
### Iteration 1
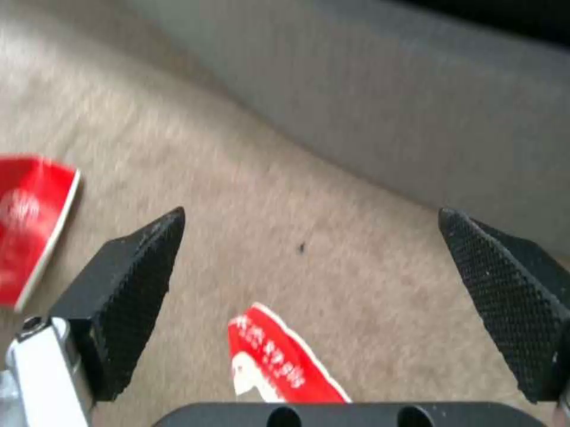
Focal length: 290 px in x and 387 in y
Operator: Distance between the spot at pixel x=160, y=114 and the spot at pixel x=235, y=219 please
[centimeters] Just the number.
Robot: 23.8
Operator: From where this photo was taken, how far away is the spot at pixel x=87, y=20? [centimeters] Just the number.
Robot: 68.3

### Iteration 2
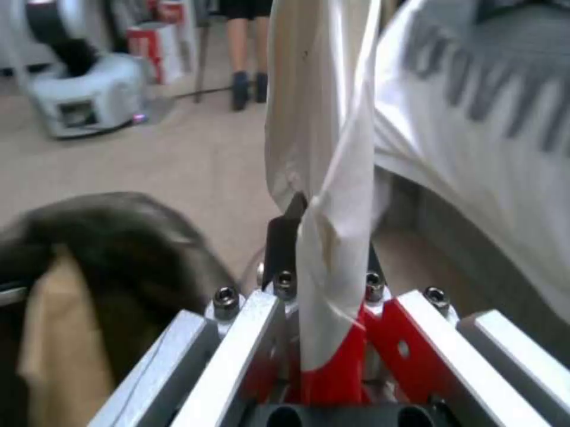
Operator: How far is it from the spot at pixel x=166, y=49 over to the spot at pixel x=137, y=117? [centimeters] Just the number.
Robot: 62.1
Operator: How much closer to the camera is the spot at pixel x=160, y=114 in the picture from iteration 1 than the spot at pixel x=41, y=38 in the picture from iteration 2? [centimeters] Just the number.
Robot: 81.1
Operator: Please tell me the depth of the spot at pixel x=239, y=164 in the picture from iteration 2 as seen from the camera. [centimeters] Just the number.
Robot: 133.1
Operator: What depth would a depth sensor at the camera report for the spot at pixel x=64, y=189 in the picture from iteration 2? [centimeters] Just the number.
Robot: 127.3
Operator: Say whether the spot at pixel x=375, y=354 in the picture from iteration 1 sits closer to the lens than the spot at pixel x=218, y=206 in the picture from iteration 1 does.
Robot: Yes
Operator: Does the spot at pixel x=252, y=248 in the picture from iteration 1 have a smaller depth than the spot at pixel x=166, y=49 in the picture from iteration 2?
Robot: Yes
